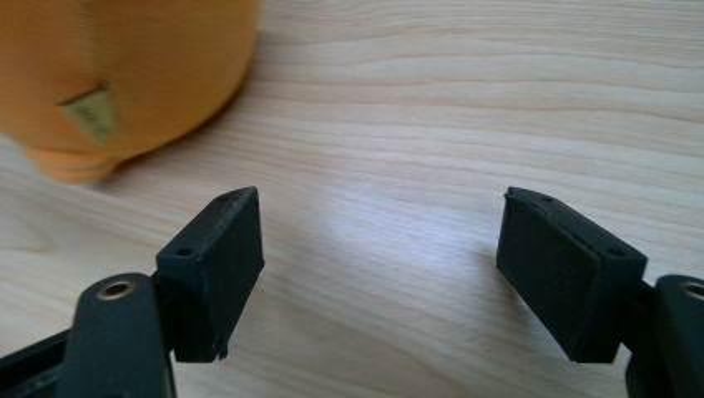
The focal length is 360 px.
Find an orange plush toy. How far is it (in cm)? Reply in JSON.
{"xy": [120, 70], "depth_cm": 9.4}
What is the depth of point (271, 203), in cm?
12.7
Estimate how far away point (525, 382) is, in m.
0.092
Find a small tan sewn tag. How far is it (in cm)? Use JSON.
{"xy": [88, 110], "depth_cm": 9.7}
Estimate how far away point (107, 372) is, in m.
0.046
